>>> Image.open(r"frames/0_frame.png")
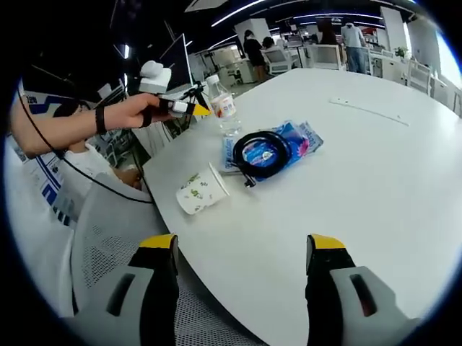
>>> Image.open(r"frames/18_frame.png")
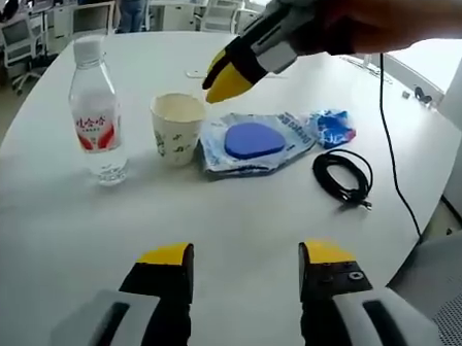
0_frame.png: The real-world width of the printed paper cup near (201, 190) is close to 55 mm.
